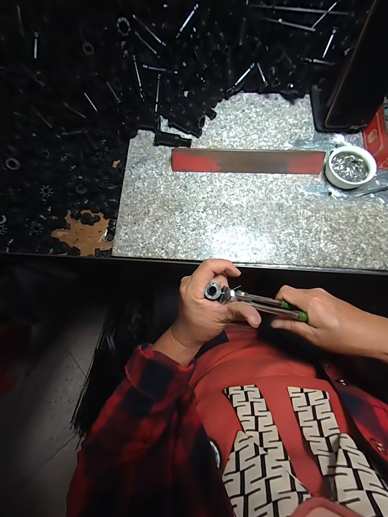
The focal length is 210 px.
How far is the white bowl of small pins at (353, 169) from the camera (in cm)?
35.5
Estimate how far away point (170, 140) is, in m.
0.377
